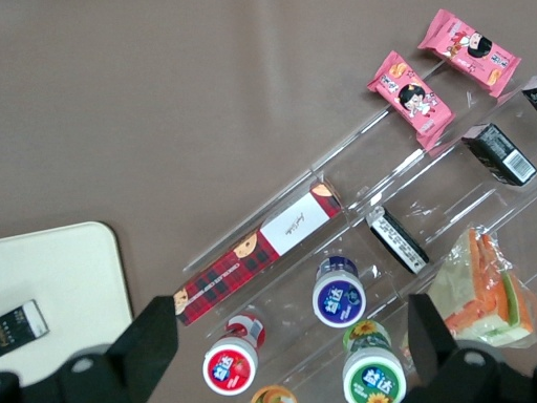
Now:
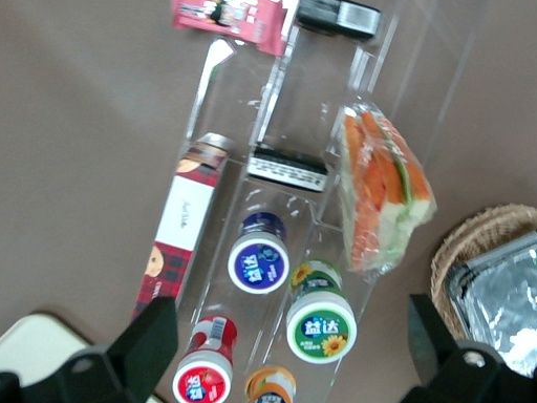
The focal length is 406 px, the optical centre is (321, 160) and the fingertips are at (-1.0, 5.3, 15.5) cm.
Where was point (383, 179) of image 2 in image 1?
[495, 296]
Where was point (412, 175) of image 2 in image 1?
[520, 306]
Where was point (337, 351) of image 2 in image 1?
out of view
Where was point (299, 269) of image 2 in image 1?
[365, 323]
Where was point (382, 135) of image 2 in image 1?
[498, 262]
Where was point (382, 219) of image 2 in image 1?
[476, 324]
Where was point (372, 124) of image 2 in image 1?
[490, 249]
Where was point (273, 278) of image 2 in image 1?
[343, 318]
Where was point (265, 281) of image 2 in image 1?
[336, 317]
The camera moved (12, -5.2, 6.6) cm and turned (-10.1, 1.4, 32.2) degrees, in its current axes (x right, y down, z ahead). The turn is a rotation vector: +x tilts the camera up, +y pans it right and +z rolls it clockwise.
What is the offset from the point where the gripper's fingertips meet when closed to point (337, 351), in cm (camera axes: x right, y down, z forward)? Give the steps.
In image 1: out of view, so can't triangulate
Depth by eye ≈ 31.9 cm
Right of the camera = (x - centre x) · depth / focal length = (337 - 321) · 31.9 / 406 = 1.3 cm
Down from the camera = (y - centre y) · depth / focal length = (351 - 160) · 31.9 / 406 = 15.0 cm
From the fingertips = (right, down, depth) - fingertips = (1.3, 15.0, 31.9) - (-1.0, 5.3, 15.5) = (2.3, 9.7, 16.4) cm
If I closed now, would that point be between the fingertips? no
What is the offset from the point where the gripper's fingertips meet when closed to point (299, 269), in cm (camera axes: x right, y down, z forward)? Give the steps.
In image 1: (365, 323)
Lens distortion: small
With the camera's turn undone = (365, 323) rotated by (10.1, -1.4, -32.2) degrees = (411, 205)
Parallax in x = 411 - 299 = 112 px
Pixels from centre = 411 - 321 = 90 px
Depth = (focal length · move right - pixels from centre · move ahead) / parallax = (406 · 12 - 90 · 6.6) / 112 = (4872 - 594) / 112 = 4278 / 112 = 38.2 cm
Right of the camera = (x - centre x) · depth / focal length = (299 - 321) · 38.2 / 406 = -2.1 cm
Down from the camera = (y - centre y) · depth / focal length = (269 - 160) · 38.2 / 406 = 10.3 cm
From the fingertips = (right, down, depth) - fingertips = (-2.1, 10.3, 38.2) - (-1.0, 5.3, 15.5) = (-1.1, 5.0, 22.7) cm
If I closed now, would that point be between the fingertips? no
